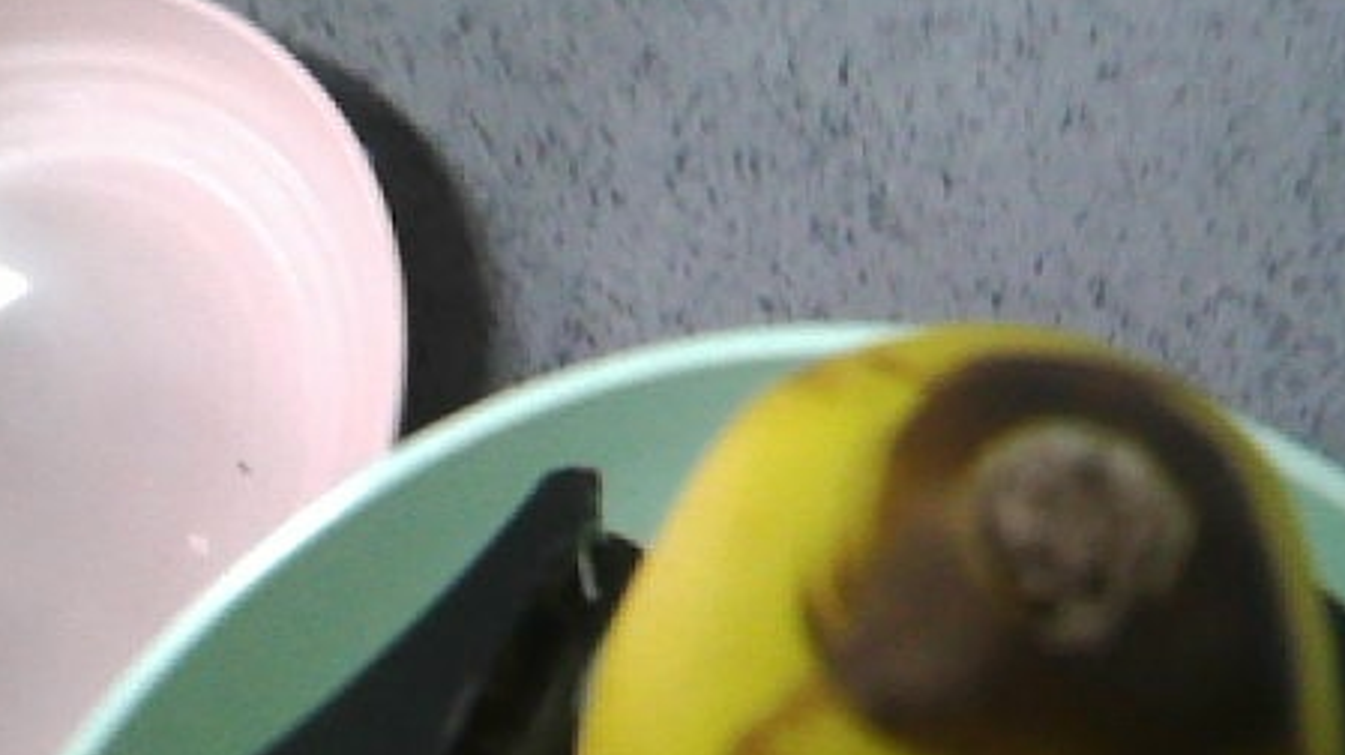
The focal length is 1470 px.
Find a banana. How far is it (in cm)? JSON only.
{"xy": [972, 645], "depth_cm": 6.1}
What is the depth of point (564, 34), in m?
0.314
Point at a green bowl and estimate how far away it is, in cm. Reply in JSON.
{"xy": [313, 606], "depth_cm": 17.7}
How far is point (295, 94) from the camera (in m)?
0.288
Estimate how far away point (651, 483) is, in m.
0.191
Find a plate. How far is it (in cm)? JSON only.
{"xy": [145, 277], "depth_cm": 30.0}
